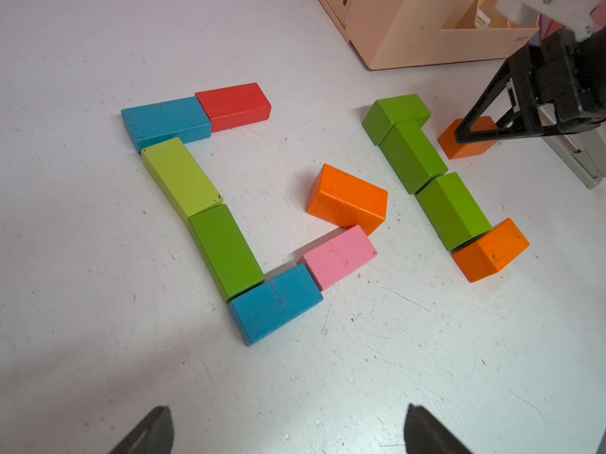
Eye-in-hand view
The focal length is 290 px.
(1) The light green block seen at column 187, row 186 — how wide is it in reality? Use cm.
Solution: 3.2cm.
(2) Okay, and how long is the light green block seen at column 187, row 186? Use cm.
Solution: 6.0cm.
(3) Would the pink block seen at column 347, row 252 go between two walls 7cm apart? (yes/no)
Solution: Yes.
(4) What is the longest measurement of the blue corner block seen at column 277, row 301? Use cm.
Solution: 6.0cm.
(5) Looking at this picture, how long is the orange block seen at column 344, row 201? Use cm.
Solution: 6.3cm.
